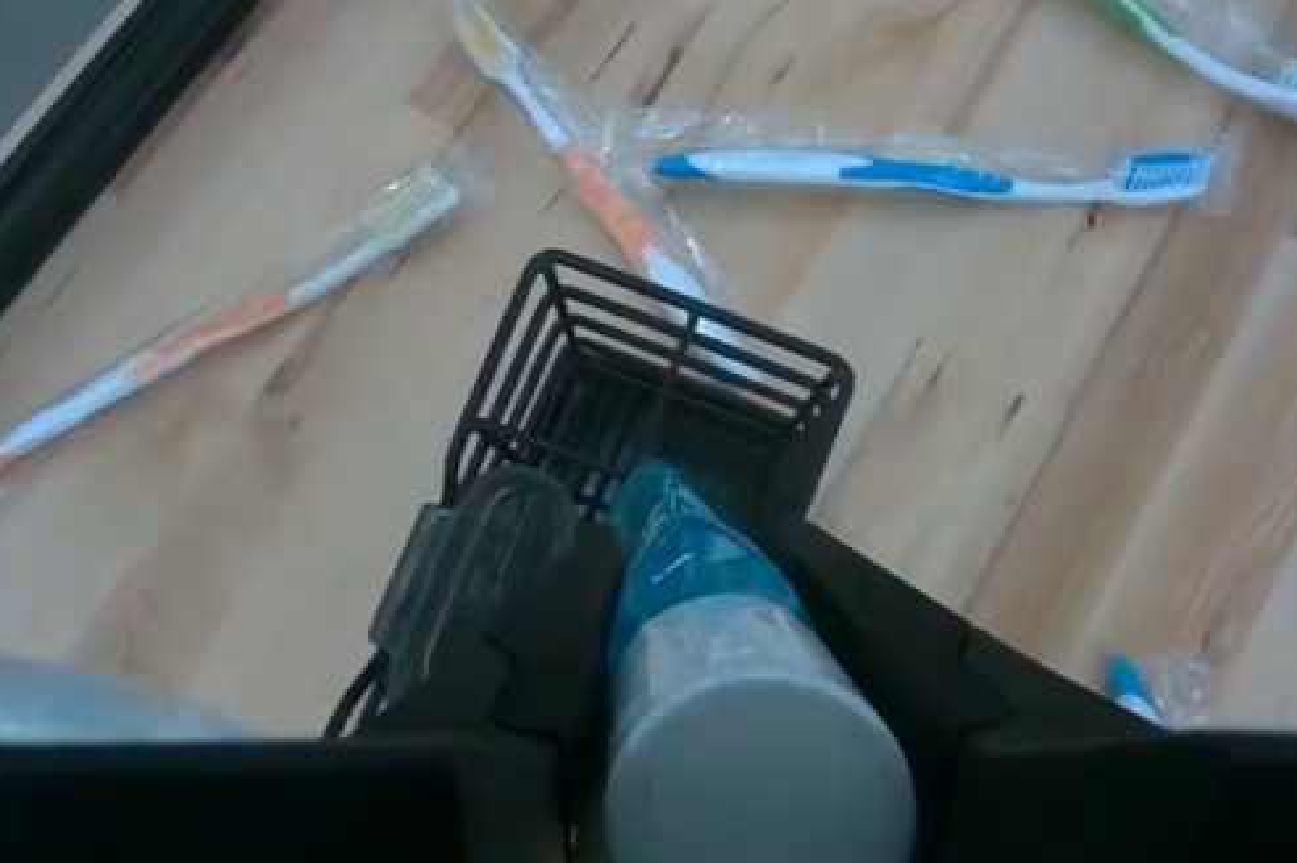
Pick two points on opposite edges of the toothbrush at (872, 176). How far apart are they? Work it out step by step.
Actual span ≈ 18.3 cm
Edges: (658, 175), (1208, 179)
Span in pixels = √((1208 - 658)² + (179 - 175)²) = 550 px
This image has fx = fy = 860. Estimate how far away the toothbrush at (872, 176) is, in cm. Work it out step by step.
Depth = focal length × actual span / span in pixels = 860 × 18.3 / 550 = 28.6 cm
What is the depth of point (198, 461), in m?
0.279
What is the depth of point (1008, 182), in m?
0.286
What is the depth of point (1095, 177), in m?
0.287
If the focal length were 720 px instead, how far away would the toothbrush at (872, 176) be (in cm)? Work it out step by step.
Depth = focal length × actual span / span in pixels = 720 × 18.3 / 550 = 24.0 cm
